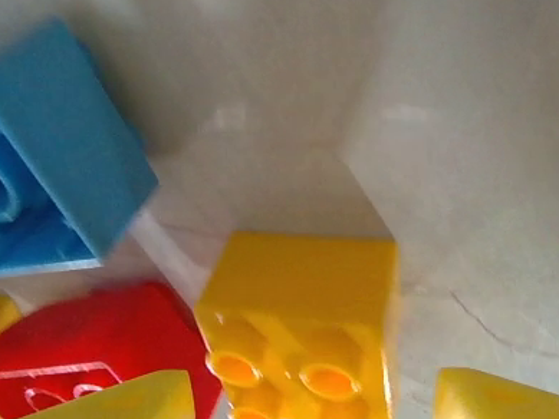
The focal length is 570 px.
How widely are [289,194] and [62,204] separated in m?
0.037

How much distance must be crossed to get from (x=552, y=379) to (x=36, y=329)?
10.7 centimetres

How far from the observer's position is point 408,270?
0.330ft

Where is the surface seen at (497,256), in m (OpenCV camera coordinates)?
(0.036, 0.008, 0.093)

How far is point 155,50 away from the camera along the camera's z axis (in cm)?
8.6

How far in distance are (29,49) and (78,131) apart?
0.013m

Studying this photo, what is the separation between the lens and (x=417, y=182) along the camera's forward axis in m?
0.088

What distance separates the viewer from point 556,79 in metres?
0.071

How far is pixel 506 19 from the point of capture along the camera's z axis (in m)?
0.069

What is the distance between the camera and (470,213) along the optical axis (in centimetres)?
8.9

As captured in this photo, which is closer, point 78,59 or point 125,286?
point 78,59

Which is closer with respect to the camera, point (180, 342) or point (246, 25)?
point (246, 25)

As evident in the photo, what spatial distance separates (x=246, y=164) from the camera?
96mm

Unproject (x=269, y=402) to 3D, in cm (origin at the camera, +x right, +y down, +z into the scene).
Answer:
(-0.2, 3.4, 10.0)

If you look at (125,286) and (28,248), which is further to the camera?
(125,286)

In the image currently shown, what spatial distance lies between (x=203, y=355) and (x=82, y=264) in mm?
48

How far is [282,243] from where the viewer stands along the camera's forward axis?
102mm

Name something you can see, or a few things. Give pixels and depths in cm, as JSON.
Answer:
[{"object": "yellow brick", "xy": [303, 322], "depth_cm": 8.8}]
